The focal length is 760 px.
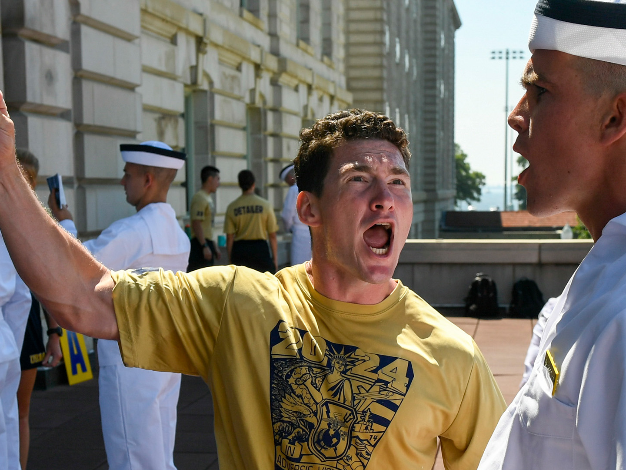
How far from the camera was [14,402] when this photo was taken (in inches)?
195

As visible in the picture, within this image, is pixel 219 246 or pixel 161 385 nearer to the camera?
pixel 161 385

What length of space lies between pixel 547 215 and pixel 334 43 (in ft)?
72.9

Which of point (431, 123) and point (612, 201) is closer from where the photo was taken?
point (612, 201)

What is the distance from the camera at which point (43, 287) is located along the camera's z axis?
208cm

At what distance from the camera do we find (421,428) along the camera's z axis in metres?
2.27

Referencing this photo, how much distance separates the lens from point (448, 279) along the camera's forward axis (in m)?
12.3

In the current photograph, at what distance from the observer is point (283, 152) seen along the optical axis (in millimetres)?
18067

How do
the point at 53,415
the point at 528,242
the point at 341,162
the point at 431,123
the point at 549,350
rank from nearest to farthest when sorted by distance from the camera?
the point at 549,350, the point at 341,162, the point at 53,415, the point at 528,242, the point at 431,123

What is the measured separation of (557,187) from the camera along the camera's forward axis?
155 centimetres

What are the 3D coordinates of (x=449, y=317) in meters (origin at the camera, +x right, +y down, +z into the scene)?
(2.16, 1.30, 12.02)

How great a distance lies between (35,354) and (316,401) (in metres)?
4.07

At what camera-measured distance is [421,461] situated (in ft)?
7.54

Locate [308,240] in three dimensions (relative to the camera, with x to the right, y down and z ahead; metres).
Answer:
(-0.06, 0.09, 11.16)

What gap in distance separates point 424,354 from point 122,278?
95cm

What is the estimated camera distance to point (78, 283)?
2.16 meters

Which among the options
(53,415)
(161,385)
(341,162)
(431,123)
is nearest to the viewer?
(341,162)

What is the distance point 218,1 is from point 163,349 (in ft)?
42.1

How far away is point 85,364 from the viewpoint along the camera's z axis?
27.3ft

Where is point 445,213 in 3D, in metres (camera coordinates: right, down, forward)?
(9.55, -1.58, 54.62)

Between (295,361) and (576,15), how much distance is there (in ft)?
4.25

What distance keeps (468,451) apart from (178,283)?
104cm

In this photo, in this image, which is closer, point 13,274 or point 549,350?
point 549,350
